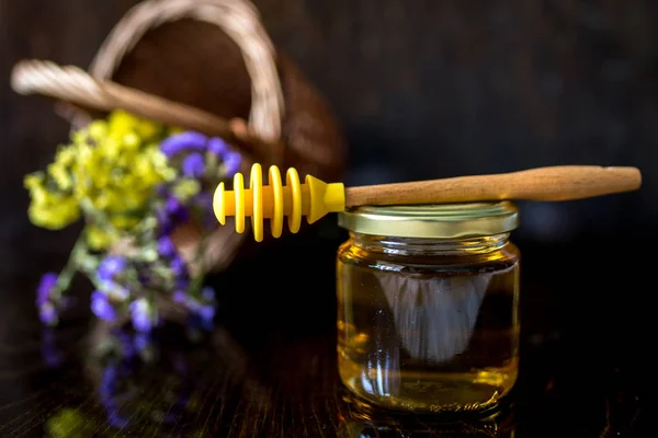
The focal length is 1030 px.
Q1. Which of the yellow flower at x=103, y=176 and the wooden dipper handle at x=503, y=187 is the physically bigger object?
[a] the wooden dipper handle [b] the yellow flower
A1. a

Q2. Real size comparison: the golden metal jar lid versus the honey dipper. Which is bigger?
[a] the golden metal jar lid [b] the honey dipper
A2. b

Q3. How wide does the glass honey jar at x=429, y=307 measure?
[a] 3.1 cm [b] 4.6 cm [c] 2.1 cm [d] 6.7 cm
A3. d

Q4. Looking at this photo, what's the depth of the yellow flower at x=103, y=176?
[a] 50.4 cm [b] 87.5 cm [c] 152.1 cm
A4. a

